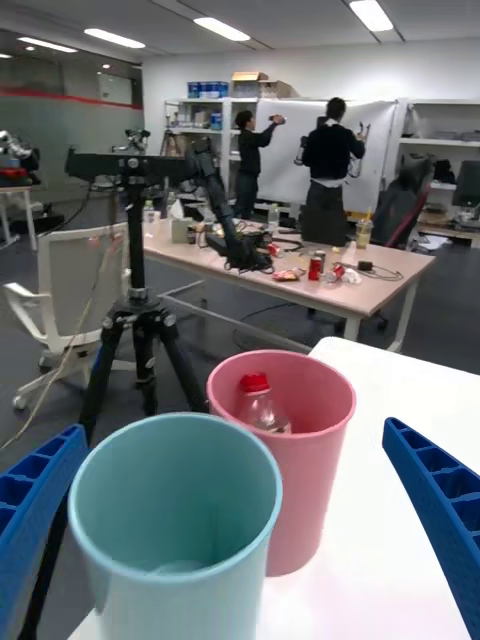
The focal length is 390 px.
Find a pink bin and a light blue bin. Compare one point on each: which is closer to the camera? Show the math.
Pink bin: pixel (319, 405), depth ≈ 49.9 cm
Light blue bin: pixel (170, 525), depth ≈ 42.1 cm
Compare the depths: 42.1 < 49.9
Answer: light blue bin
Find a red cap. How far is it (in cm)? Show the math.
Position in the image: (252, 383)
Opposite edges: (241, 385), (267, 380)
Span in the image = sqrt((267 - 241)^2 + (385 - 380)^2) = 26 px
Physical span ≈ 3.3 cm
Distance = focal length * physical span / span in the image = 390 * 3.3 / 26 = 49.5 cm
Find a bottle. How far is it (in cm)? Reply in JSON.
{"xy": [257, 405], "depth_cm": 48.4}
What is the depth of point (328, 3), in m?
4.721
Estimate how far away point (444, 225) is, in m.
3.477
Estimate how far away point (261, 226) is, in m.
2.658
